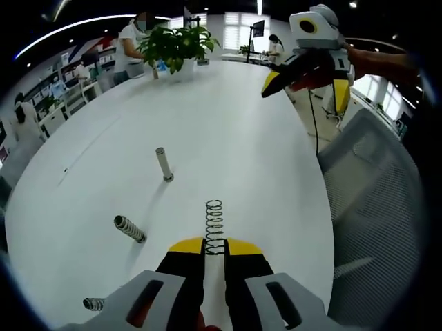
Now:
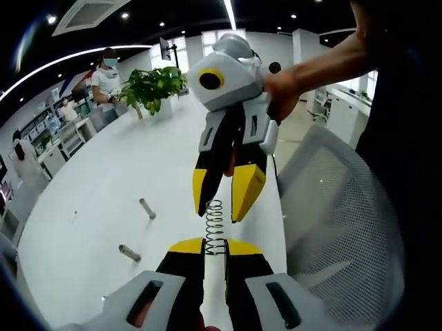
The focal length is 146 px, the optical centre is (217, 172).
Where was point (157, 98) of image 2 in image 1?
[179, 57]
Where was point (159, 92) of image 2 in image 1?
[183, 51]
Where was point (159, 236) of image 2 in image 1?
[177, 206]
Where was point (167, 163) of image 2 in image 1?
[189, 118]
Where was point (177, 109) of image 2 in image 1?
[197, 74]
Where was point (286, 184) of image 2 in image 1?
[326, 164]
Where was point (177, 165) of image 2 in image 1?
[203, 122]
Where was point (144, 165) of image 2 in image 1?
[159, 119]
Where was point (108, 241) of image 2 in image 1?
[100, 208]
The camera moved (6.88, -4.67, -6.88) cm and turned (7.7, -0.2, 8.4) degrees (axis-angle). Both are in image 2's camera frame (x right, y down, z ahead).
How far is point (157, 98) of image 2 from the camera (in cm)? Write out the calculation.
Match in image 1: (179, 57)
Lens distortion: too large to triangulate
Depth ≈ 63.1 cm
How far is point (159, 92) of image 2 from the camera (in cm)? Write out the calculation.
Match in image 1: (183, 51)
Lens distortion: too large to triangulate
Depth ≈ 61.4 cm
